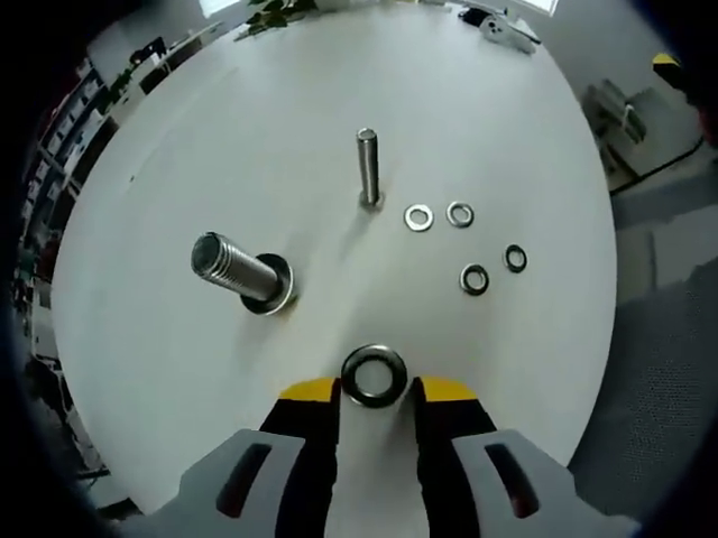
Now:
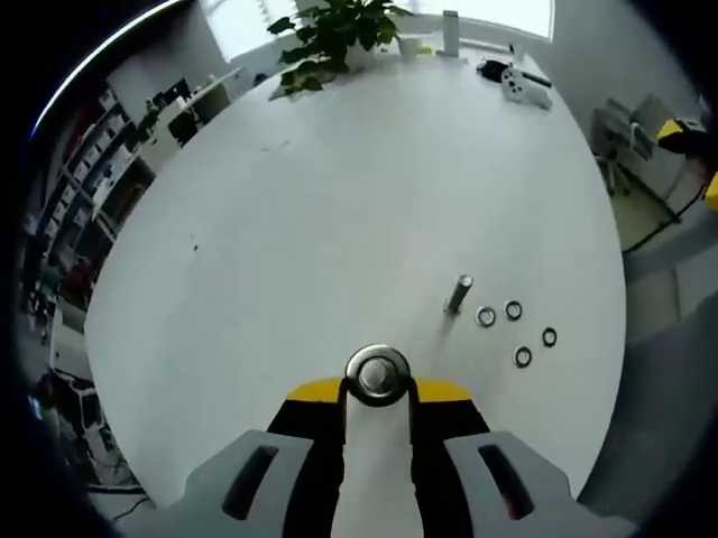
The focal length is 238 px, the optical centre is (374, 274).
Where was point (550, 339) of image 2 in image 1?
[517, 261]
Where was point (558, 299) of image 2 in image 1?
[527, 214]
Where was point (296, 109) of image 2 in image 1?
[260, 45]
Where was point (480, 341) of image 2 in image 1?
[412, 248]
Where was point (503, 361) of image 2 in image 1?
[446, 280]
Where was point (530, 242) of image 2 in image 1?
[490, 147]
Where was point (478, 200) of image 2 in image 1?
[428, 102]
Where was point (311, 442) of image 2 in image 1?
on the gripper
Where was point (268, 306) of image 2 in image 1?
[179, 217]
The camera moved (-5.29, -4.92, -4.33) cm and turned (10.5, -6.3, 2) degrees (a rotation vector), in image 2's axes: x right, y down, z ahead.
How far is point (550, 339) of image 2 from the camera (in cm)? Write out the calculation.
Same point in image 1: (517, 261)
Lens distortion: too large to triangulate
Estimated depth ≈ 17.4 cm
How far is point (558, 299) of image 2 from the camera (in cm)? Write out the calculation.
Same point in image 1: (527, 214)
Lens distortion: too large to triangulate
Estimated depth ≈ 18.8 cm
